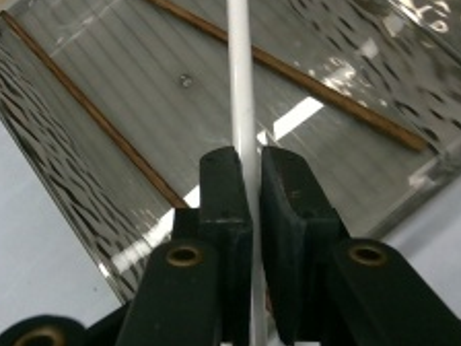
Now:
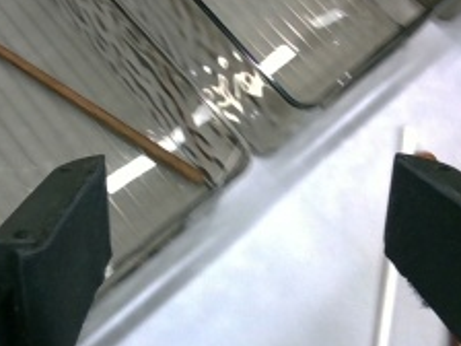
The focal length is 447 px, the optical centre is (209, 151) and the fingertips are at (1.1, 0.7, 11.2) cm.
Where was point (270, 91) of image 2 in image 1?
out of view
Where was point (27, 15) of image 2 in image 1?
out of view
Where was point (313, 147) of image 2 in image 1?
out of view
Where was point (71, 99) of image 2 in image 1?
[272, 66]
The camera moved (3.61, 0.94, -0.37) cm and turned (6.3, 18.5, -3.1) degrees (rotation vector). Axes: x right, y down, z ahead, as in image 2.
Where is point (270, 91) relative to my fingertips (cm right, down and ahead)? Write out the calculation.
Same point in image 1: out of view, so can't triangulate
Estimated depth ≈ 20.3 cm
Right of the camera = (x - centre x) · depth / focal length = (270 - 209) · 20.3 / 447 = 2.8 cm
Down from the camera = (y - centre y) · depth / focal length = (91 - 151) · 20.3 / 447 = -2.7 cm
Offset = (right, down, depth) - fingertips = (2.8, -2.7, 20.3) - (1.1, 0.7, 11.2) = (1.7, -3.4, 9.1) cm
If I closed now, would that point be between the fingertips? no
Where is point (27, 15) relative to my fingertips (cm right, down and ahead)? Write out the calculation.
Same point in image 1: out of view, so can't triangulate
Estimated depth ≈ 27.6 cm
Right of the camera = (x - centre x) · depth / focal length = (27 - 209) · 27.6 / 447 = -11.2 cm
Down from the camera = (y - centre y) · depth / focal length = (15 - 151) · 27.6 / 447 = -8.4 cm
Offset = (right, down, depth) - fingertips = (-11.2, -8.4, 27.6) - (1.1, 0.7, 11.2) = (-12.3, -9.1, 16.4) cm
If I closed now, would that point be between the fingertips? no
